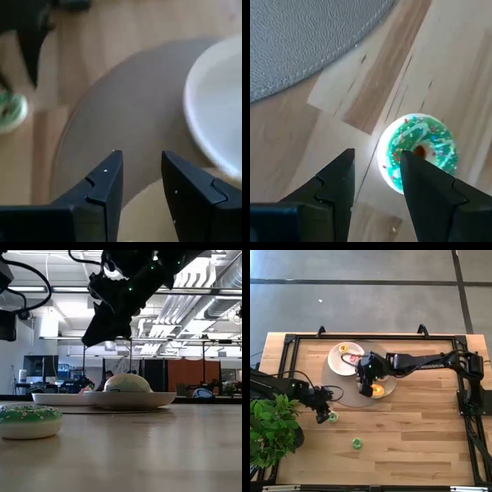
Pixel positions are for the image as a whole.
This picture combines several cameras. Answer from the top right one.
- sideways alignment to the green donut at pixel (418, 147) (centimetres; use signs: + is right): 2.4
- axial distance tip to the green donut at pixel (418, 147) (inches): 0.8
